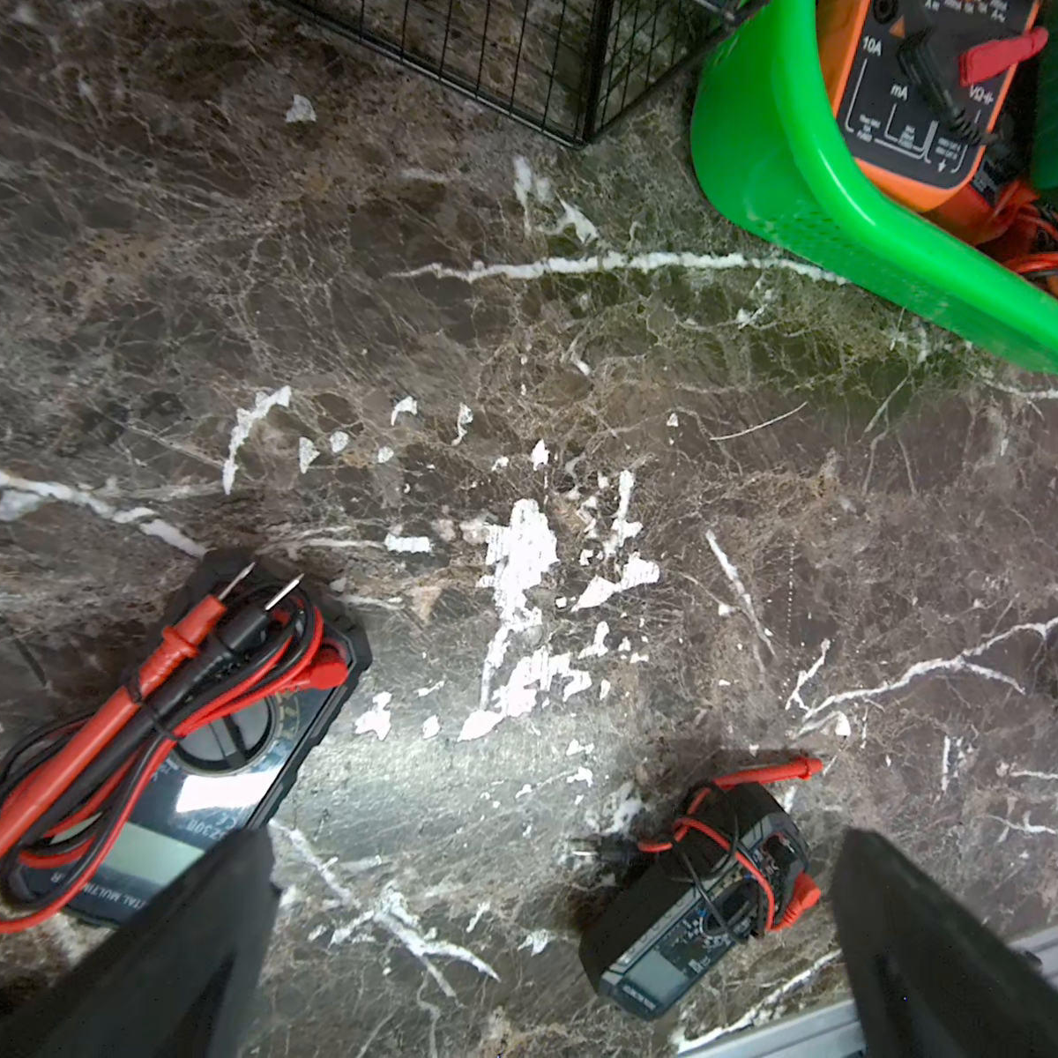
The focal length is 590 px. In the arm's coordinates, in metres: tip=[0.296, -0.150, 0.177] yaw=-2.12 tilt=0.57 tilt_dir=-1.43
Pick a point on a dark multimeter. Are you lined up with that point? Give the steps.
Dark multimeter: pixel (216, 787)
Spot straight below the gripper: (371, 615)
Gap right in the picture ≈ -0.057 m
Gap up in the picture ≈ -0.043 m
Picture right, in the arm's axes = (cos(yaw), sin(yaw)) = (cos(-2.12), sin(-2.12)) = (-0.522, -0.853)
Picture up, in the arm's axes = (-sin(yaw), cos(yaw)) = (0.853, -0.522)
Move = gap right × picture right + gap up × picture up = -0.057 × (-0.522, -0.853) + (-0.043) × (0.853, -0.522) = (-0.007, 0.071) m
Target = tip + move = (0.296, -0.150) + (-0.007, 0.071) = (0.289, -0.079) m
Length of the move = √((-0.007)² + 0.071²) = 0.071 m
Lined up (within 0.02 m)? 0.071 ≥ 0.02, so no
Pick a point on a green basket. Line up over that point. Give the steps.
Green basket: pixel (780, 178)
Spot straight below the gripper: (371, 615)
Gap right in the picture ≈ 0.143 m
Gap up in the picture ≈ 0.158 m
Picture right, in the arm's axes = (cos(yaw), sin(yaw)) = (cos(-2.12), sin(-2.12)) = (-0.522, -0.853)
Picture up, in the arm's axes = (-sin(yaw), cos(yaw)) = (0.853, -0.522)
Move = gap right × picture right + gap up × picture up = 0.143 × (-0.522, -0.853) + 0.158 × (0.853, -0.522) = (0.060, -0.204) m
Target = tip + move = (0.296, -0.150) + (0.060, -0.204) = (0.356, -0.354) m
Length of the move = √(0.060² + (-0.204)²) = 0.213 m
Lined up already (within 0.02 m)? 0.213 ≥ 0.02, so no
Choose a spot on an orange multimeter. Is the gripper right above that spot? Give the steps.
Orange multimeter: pixel (916, 60)
Spot straight below the gripper: (371, 615)
Gap right in the picture ≈ 0.166 m
Gap up in the picture ≈ 0.184 m
Picture right, in the arm's axes = (cos(yaw), sin(yaw)) = (cos(-2.12), sin(-2.12)) = (-0.522, -0.853)
Picture up, in the arm's axes = (-sin(yaw), cos(yaw)) = (0.853, -0.522)
Move = gap right × picture right + gap up × picture up = 0.166 × (-0.522, -0.853) + 0.184 × (0.853, -0.522) = (0.070, -0.238) m
Target = tip + move = (0.296, -0.150) + (0.070, -0.238) = (0.366, -0.388) m
Length of the move = √(0.070² + (-0.238)²) = 0.248 m
Lined up (within 0.02 m)? 0.248 ≥ 0.02, so no
